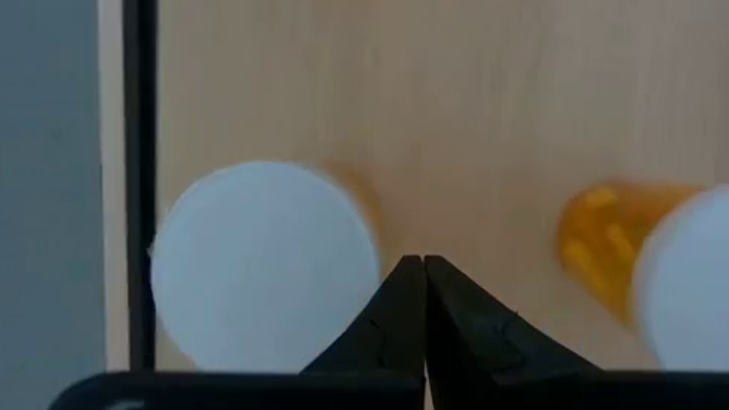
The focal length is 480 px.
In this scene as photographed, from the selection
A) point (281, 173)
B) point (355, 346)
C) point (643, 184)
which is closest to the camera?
point (355, 346)

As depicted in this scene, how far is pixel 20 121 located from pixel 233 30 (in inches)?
13.36

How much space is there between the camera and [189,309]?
0.089m

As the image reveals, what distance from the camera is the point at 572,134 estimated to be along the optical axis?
14.3 cm

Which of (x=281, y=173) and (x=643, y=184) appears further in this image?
(x=643, y=184)

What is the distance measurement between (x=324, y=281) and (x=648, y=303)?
57 millimetres

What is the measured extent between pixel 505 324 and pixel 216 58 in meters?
0.121

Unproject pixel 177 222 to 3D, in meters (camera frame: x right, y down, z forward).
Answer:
(-0.034, 0.003, 0.088)

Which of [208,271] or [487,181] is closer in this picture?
[208,271]

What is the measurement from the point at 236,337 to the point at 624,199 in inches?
4.14

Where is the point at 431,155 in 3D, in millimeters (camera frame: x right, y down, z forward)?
(21, -15, 148)

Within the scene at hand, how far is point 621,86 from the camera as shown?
0.141 m

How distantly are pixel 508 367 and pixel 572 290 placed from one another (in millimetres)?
99

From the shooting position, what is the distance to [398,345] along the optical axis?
66 mm

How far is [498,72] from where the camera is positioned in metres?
0.144

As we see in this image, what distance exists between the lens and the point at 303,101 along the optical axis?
15.0cm

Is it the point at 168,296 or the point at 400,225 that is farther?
the point at 400,225

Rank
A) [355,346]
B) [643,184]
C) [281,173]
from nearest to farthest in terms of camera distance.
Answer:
[355,346] < [281,173] < [643,184]

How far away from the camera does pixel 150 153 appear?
15.6 centimetres

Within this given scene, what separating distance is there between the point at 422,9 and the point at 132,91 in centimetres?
9.5

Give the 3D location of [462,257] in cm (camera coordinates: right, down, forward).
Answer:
(3.1, 1.7, 15.1)

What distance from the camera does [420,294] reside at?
0.084 meters

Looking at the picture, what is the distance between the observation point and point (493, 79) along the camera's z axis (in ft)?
0.472
